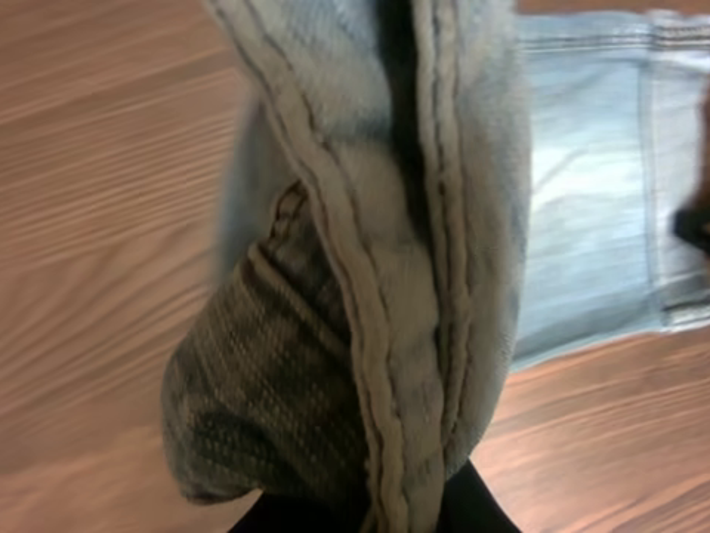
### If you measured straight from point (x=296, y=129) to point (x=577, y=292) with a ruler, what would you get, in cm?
28.2 cm

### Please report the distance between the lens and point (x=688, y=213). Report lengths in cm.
30.8 cm

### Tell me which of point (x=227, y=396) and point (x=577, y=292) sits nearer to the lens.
Point (x=227, y=396)

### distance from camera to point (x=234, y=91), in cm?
30.0 cm

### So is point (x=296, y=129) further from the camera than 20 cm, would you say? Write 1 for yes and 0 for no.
0

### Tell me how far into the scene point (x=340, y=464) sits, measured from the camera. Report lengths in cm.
8.0 cm

